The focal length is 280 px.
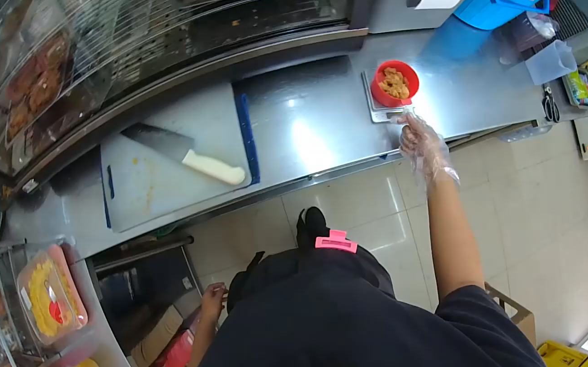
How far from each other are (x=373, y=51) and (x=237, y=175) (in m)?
0.455

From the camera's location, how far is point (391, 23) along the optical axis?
53.3 cm

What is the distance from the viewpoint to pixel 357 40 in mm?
465

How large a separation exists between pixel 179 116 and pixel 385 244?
113.8 cm

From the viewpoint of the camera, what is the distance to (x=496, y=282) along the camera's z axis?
1288 millimetres

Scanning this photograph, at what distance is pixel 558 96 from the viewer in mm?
578

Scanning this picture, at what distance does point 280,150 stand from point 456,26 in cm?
57.6

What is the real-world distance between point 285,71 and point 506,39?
673 mm

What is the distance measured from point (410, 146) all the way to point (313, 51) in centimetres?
26.4

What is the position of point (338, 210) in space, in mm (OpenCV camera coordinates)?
(231, 139, 1429)

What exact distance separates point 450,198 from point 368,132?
251 mm

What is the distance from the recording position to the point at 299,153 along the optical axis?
1.925ft

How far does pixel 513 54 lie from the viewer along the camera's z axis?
59.7 centimetres

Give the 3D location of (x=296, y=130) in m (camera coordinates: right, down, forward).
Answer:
(0.004, -0.111, 0.583)

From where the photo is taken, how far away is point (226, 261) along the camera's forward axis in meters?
1.365

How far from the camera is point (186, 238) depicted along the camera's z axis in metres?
1.337

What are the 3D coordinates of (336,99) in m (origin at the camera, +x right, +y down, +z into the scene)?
(0.085, -0.184, 0.579)

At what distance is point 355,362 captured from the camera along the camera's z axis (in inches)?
7.48
